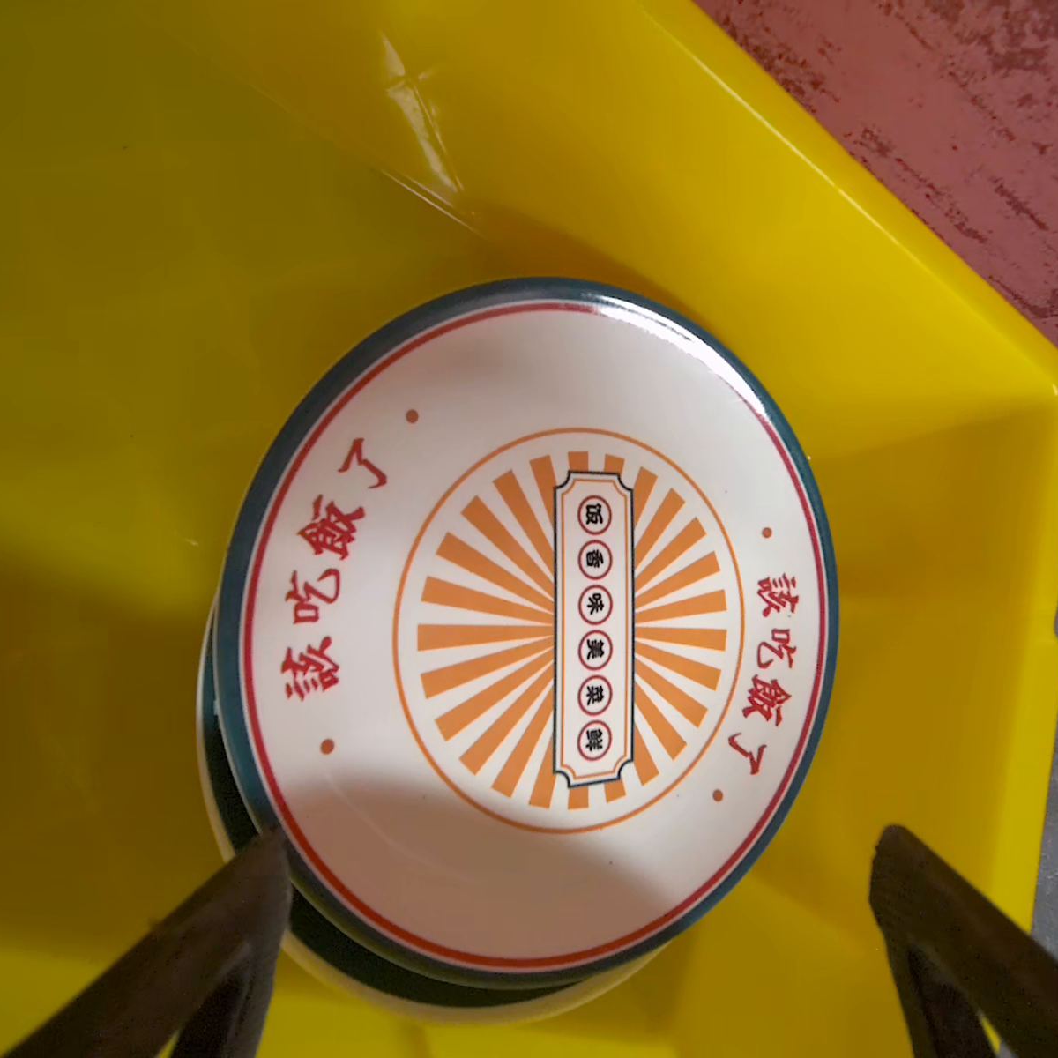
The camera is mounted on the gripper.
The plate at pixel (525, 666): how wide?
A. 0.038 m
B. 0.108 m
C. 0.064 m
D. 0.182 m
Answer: D
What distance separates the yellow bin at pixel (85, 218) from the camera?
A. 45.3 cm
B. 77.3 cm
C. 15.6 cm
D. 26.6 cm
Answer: C
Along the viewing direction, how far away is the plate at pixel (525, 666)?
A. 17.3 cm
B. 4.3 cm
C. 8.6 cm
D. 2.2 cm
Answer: A
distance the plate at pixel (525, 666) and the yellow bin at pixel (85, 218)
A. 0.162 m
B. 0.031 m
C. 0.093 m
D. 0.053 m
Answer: A
